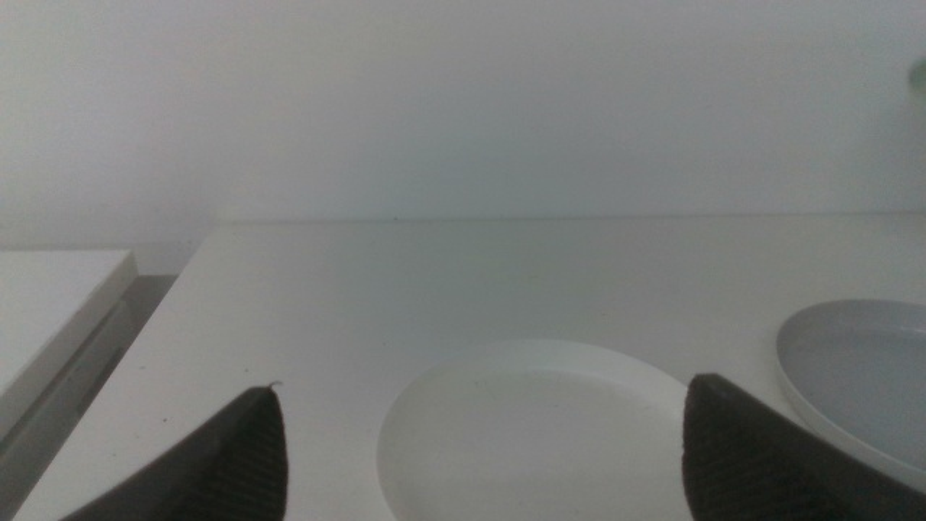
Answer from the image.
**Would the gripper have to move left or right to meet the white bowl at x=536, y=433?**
Pretty sure it's right.

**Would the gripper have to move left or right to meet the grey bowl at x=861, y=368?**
Pretty sure it's right.

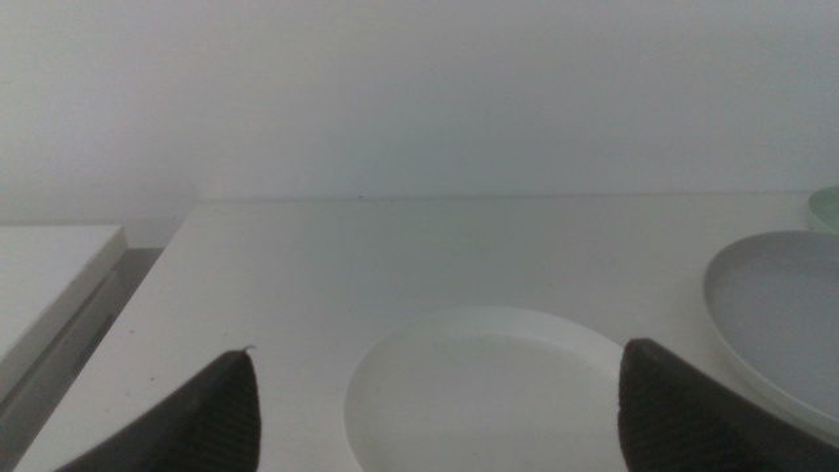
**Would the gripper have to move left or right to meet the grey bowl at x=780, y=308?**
Pretty sure it's right.

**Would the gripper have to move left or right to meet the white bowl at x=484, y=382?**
Pretty sure it's right.

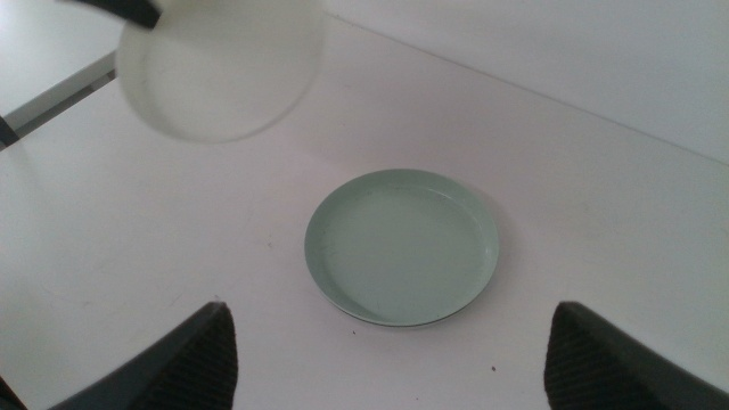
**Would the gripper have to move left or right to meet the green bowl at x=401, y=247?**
Pretty sure it's right.

